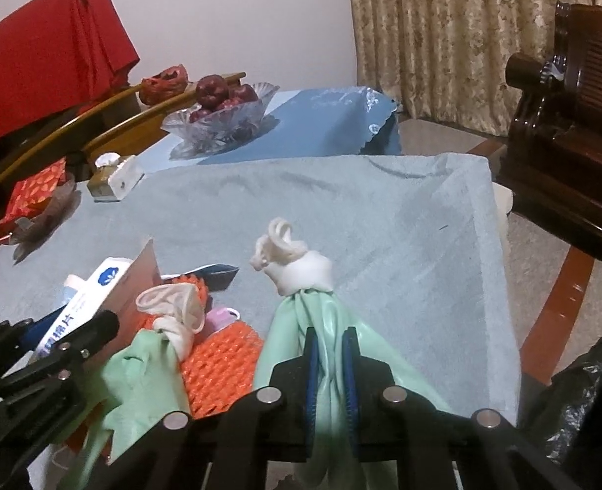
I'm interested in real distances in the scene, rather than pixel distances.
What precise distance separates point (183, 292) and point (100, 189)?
19.96 inches

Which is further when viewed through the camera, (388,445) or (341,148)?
(341,148)

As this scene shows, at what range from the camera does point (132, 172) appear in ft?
1.773

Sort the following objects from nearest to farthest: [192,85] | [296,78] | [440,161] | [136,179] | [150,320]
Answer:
[150,320], [440,161], [136,179], [192,85], [296,78]

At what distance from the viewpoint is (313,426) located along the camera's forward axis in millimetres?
71

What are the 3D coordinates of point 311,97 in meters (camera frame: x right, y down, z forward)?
(0.023, -0.428, 0.808)

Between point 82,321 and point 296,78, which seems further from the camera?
point 296,78

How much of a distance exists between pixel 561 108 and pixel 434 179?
4.597ft

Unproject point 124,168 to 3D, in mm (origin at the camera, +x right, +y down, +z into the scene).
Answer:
(-356, -155, 521)

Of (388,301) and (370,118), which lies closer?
(388,301)

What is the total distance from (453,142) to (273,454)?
6.246 ft

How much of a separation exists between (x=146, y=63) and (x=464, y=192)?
1.737 m

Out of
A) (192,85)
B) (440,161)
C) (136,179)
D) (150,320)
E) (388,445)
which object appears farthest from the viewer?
(192,85)

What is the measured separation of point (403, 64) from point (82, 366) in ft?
7.810

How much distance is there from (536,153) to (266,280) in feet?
3.531

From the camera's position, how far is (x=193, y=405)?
141 mm

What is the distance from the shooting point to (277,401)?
0.074 m

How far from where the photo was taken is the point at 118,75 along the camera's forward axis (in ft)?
3.242

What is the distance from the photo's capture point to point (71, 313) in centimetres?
14.5

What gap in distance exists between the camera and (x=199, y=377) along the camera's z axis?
155 millimetres

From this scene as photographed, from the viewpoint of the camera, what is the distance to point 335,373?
0.345 ft

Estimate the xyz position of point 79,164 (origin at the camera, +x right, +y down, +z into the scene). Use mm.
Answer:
(-982, -360, 1043)

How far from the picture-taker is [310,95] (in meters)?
0.830
